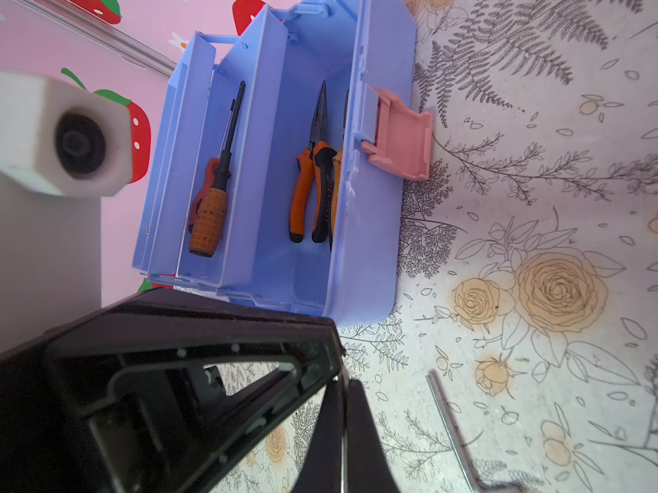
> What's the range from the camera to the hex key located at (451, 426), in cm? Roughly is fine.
Approx. 17 cm
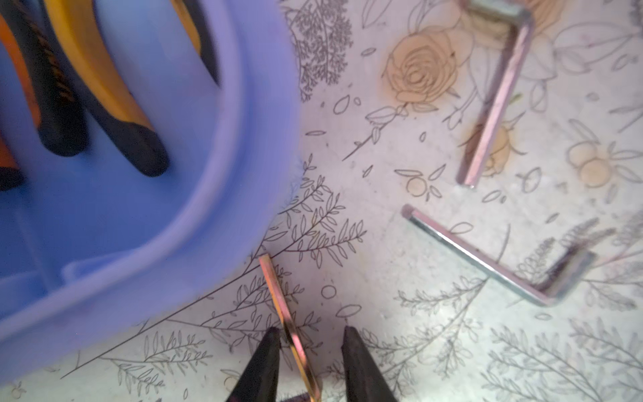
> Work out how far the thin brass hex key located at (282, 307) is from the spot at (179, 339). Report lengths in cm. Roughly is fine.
Approx. 5 cm
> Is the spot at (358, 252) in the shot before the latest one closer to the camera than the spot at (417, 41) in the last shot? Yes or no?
No
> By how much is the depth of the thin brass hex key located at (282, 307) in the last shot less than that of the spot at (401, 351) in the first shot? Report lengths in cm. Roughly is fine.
10 cm
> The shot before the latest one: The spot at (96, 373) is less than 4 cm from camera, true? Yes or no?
No
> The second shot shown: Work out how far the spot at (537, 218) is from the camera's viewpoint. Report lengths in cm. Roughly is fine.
Approx. 9 cm
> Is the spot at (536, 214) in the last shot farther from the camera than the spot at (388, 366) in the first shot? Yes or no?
No
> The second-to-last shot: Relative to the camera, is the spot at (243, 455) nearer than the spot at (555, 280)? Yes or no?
Yes
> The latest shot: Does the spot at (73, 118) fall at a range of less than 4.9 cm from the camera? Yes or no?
No
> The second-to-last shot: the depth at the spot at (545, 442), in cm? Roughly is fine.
Approx. 13 cm
